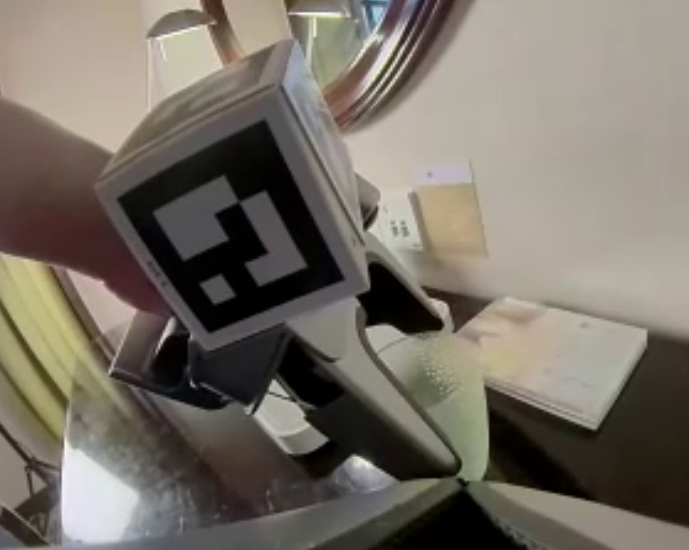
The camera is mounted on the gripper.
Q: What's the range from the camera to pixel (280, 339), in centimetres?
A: About 13.3 centimetres
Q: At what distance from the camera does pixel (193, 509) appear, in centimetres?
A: About 31.3 centimetres
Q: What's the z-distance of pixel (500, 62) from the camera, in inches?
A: About 11.9 inches
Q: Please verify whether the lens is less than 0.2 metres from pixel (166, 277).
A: Yes
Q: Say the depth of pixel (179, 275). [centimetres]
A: About 11.8 centimetres
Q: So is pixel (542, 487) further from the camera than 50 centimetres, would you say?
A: No
